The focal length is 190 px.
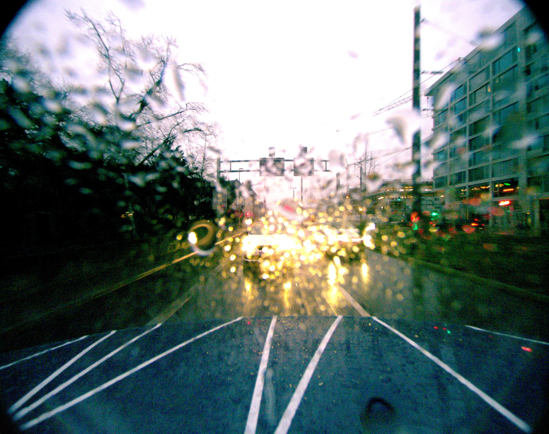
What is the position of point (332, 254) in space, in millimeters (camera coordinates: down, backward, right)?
(1573, -8509, 2532)

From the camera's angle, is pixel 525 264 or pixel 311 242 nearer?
pixel 525 264

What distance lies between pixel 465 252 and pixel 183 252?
12.5 m

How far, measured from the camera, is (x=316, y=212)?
38972mm

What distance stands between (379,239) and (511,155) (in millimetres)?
40116

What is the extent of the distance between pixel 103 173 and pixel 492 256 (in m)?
17.1

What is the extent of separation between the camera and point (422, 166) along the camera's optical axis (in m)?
7.84

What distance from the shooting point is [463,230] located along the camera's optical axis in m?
20.0

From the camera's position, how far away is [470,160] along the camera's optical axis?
39474mm

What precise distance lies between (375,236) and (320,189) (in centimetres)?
963

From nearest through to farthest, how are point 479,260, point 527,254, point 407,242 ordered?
point 479,260
point 527,254
point 407,242

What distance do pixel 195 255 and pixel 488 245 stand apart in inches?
554

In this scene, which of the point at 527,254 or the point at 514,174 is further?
the point at 514,174

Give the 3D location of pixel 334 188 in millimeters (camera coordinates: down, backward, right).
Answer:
(-3647, -22827, 6921)

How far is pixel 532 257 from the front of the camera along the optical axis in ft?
22.2

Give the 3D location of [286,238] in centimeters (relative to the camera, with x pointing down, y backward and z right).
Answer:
(71, -723, 39)

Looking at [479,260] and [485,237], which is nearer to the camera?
[479,260]

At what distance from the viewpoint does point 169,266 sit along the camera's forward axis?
21.8ft

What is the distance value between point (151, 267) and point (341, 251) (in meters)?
7.25

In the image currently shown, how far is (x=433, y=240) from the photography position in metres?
11.9

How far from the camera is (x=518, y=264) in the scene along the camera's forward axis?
5.98 meters

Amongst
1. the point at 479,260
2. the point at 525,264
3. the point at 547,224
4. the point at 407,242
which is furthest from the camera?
the point at 547,224

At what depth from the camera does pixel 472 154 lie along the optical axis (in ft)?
127
